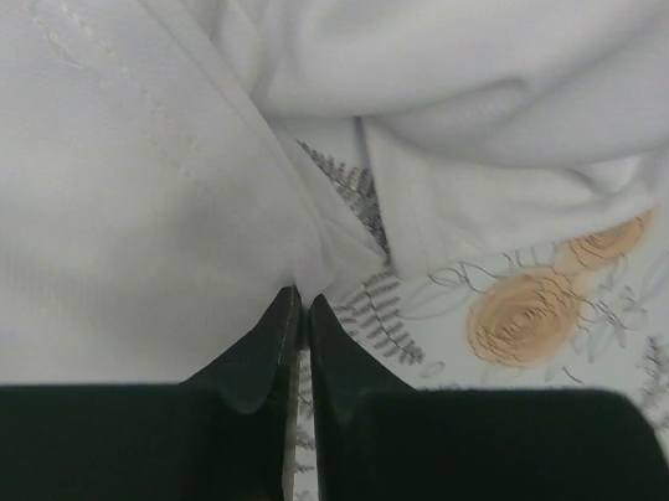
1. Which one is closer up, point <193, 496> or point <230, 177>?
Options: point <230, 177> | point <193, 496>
point <193, 496>
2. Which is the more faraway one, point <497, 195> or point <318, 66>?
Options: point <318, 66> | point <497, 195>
point <497, 195>
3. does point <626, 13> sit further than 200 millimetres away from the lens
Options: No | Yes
No
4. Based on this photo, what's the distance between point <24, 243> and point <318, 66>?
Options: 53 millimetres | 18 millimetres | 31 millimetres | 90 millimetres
90 millimetres
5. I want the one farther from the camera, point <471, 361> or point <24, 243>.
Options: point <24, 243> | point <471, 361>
point <471, 361>
